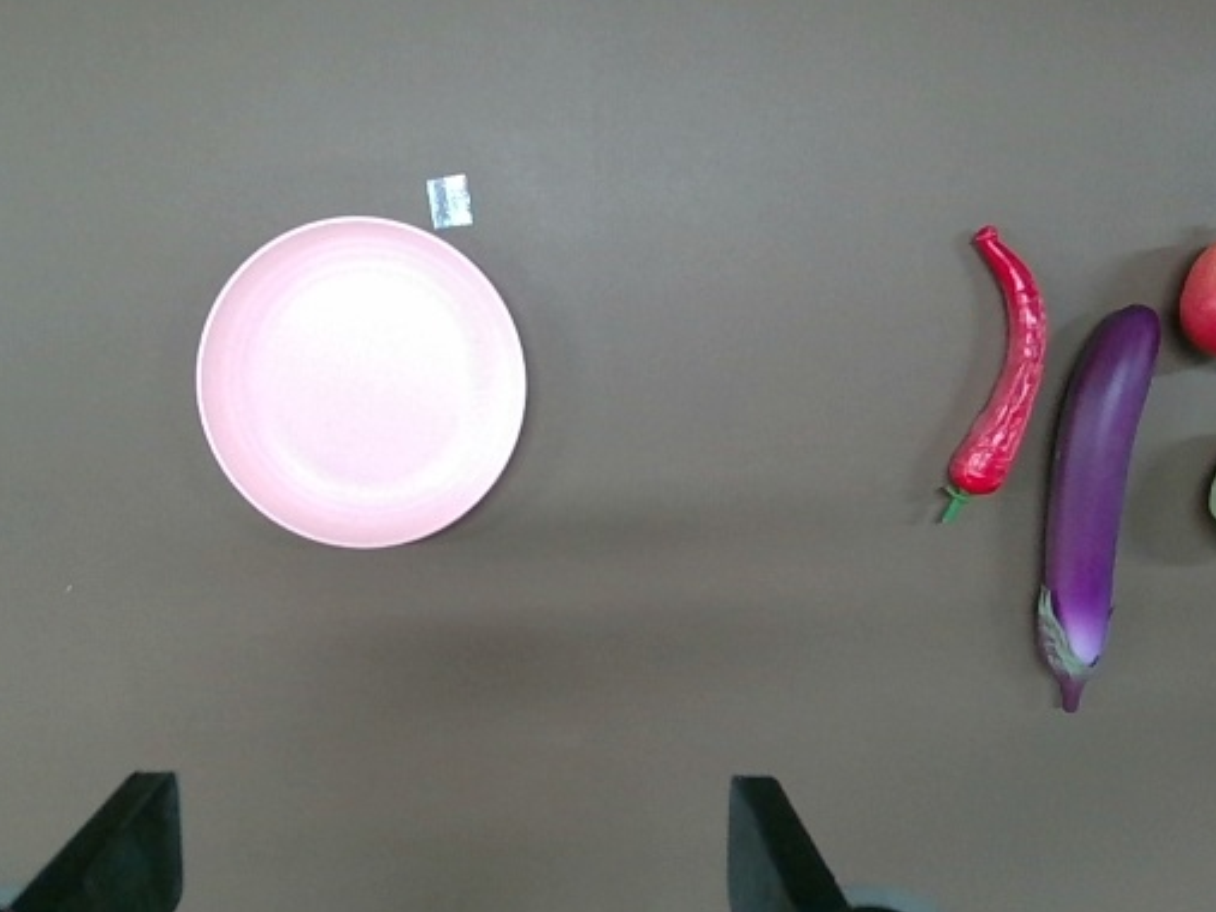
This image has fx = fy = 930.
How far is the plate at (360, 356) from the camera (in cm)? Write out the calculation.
Real span ≈ 19.9 cm
Edges: (362, 217), (362, 546)
Span in pixels = 546 − 217 = 329 px
Distance = focal length × real span / span in pixels = 930 × 19.9 / 329 = 56.3 cm
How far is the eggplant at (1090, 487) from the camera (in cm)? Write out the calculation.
Real span ≈ 22.5 cm
Edges: (1056, 677), (1122, 311)
Span in pixels = √((1122 − 1056)² + (677 − 311)²) = 372 px
Distance = focal length × real span / span in pixels = 930 × 22.5 / 372 = 56.2 cm
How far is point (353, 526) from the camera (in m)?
0.574
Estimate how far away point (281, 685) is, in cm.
60.4
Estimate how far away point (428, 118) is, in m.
0.558
